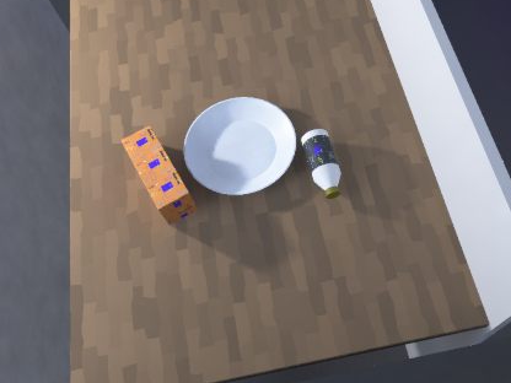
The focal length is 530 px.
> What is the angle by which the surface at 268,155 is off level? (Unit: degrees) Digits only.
1
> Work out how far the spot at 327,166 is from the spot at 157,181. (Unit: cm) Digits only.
34.5
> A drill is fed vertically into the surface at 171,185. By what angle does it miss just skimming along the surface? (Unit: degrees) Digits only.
90
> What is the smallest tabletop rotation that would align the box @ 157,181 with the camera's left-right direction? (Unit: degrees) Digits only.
60
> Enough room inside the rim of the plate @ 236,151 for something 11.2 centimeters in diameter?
Yes.
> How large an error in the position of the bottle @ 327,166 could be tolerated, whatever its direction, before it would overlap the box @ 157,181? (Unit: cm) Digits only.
25.1
